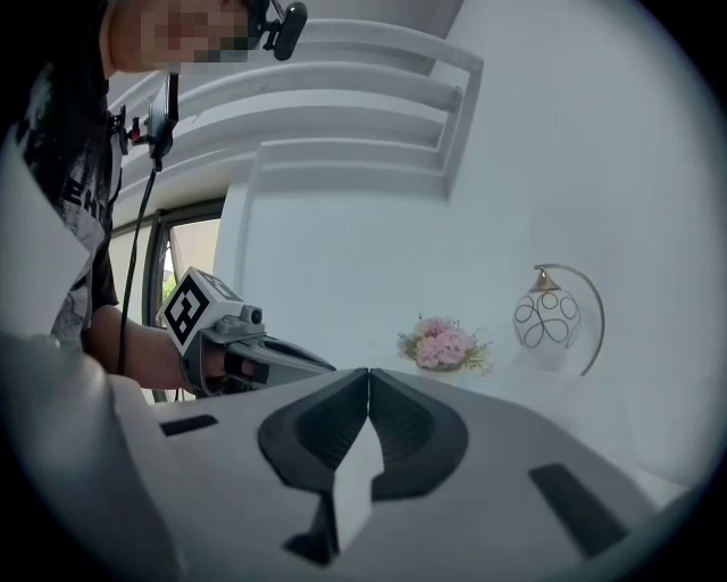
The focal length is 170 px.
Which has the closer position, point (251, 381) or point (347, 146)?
point (251, 381)

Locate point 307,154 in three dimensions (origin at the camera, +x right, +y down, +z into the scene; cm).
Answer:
(-29.4, -65.5, 68.4)

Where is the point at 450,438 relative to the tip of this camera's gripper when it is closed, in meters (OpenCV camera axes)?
(0.034, -0.004, -0.064)

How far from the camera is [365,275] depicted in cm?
66.7

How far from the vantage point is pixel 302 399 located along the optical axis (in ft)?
0.207

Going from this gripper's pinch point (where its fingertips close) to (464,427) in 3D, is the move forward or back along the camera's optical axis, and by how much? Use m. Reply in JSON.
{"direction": "back", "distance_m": 0.061}

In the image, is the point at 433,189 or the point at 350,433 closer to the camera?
the point at 350,433

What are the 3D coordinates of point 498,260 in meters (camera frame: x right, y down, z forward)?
(0.423, -0.091, 0.477)

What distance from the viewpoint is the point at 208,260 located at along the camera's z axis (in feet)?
2.906

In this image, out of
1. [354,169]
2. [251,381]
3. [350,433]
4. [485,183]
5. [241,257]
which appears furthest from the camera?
[354,169]

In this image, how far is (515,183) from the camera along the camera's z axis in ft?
1.208

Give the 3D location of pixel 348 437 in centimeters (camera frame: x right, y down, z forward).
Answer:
(-1.1, 8.4, 7.9)

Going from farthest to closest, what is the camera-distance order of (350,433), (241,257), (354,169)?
(354,169) → (241,257) → (350,433)

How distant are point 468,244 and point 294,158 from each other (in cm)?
88.0

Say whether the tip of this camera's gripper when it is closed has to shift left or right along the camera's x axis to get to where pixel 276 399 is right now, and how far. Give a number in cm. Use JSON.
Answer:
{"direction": "left", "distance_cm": 3.1}

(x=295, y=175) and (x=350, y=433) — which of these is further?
(x=295, y=175)

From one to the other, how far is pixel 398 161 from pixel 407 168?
0.059 metres

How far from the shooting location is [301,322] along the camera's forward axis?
2.032 feet

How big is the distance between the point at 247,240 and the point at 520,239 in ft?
3.186

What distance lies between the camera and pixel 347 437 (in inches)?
3.09

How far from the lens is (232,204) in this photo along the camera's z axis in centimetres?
57.9

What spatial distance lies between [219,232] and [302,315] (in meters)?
0.501

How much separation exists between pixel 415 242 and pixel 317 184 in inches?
19.72

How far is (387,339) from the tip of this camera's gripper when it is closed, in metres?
0.575

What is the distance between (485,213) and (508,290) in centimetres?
28.4

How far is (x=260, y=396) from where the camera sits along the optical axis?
0.059 metres

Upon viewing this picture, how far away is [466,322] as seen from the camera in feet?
2.042
